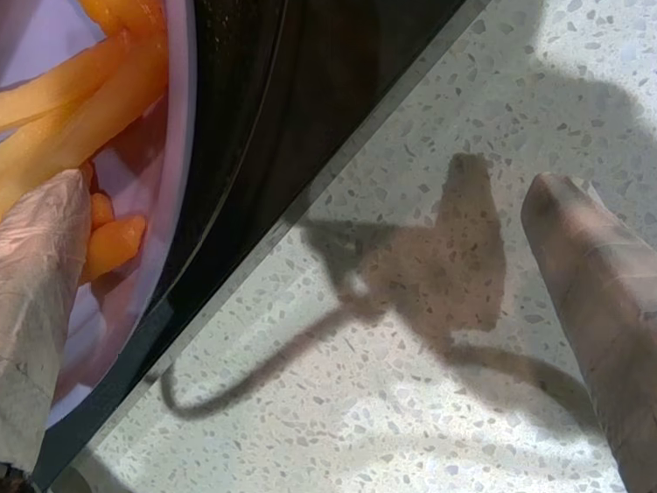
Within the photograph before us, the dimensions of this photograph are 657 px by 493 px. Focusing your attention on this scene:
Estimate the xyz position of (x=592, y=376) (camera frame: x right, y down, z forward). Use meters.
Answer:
(0.043, 0.021, 0.100)

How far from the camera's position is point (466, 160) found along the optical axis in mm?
171

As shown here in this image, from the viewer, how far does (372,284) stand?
0.625 ft

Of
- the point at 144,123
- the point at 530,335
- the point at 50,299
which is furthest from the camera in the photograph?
the point at 530,335

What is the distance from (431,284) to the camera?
0.607 ft

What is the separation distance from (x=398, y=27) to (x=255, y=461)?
173 mm

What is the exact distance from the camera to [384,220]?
183mm

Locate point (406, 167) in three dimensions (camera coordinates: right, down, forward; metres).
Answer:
(0.023, -0.024, 0.176)

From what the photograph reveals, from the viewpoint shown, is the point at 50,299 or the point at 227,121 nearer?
the point at 50,299

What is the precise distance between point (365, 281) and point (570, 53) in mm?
88

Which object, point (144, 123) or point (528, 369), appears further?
point (528, 369)

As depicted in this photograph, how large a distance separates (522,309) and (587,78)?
0.068m

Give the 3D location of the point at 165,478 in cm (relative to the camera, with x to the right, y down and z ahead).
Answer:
(-7.1, 10.1, 24.3)

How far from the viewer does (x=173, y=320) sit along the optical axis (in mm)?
162

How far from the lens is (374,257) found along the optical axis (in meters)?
0.187

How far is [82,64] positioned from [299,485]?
6.78 inches

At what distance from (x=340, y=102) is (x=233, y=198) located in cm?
3.7

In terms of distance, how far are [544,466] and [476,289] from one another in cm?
6.2

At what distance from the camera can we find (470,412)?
19.4 cm

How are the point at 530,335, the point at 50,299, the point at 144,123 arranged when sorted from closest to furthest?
the point at 50,299
the point at 144,123
the point at 530,335

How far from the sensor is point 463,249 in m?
0.179

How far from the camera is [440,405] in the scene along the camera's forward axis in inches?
7.72

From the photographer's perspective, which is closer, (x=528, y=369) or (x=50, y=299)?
(x=50, y=299)
